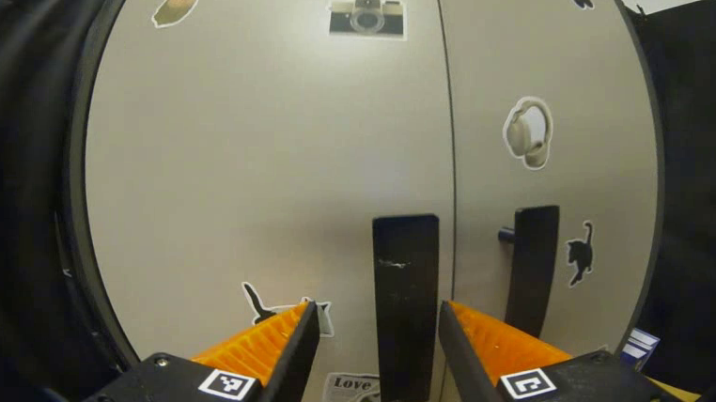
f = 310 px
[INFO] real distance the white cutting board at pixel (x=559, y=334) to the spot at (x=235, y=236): No white cutting board visible.
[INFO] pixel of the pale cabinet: (x=361, y=141)
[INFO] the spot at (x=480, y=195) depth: 0.144 m.
